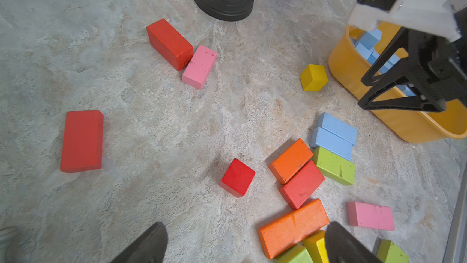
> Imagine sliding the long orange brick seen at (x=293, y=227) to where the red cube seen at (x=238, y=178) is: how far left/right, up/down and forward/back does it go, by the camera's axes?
left 6.2 centimeters, up 5.5 centimeters and back 1.2 centimeters
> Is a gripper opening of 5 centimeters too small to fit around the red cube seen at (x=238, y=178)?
no
